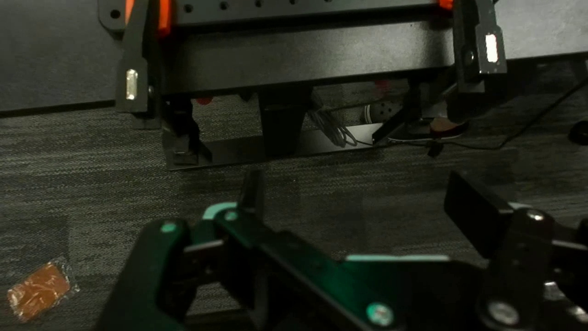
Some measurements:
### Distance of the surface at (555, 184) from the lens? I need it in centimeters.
roughly 105.3 cm

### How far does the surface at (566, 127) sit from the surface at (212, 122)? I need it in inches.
roughly 44.7 in

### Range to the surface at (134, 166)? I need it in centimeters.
roughly 103.0 cm

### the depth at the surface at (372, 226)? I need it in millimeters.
roughly 1013 mm

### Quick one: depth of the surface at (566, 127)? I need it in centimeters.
roughly 108.5 cm

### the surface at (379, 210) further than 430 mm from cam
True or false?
true

